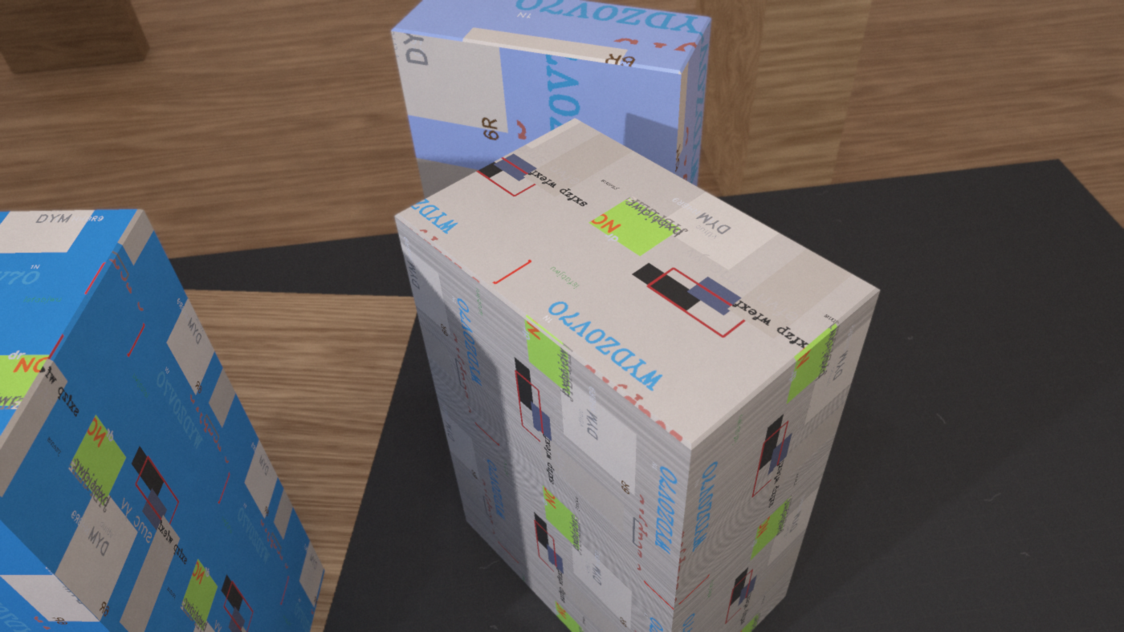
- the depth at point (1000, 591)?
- 0.308 metres
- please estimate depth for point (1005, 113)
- 1.680 metres
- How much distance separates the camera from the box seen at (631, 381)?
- 0.182 metres
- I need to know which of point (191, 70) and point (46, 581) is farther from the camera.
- point (191, 70)
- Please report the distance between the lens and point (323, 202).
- 1.575 metres
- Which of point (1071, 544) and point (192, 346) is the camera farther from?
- point (1071, 544)
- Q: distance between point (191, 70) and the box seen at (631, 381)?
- 2.048 metres
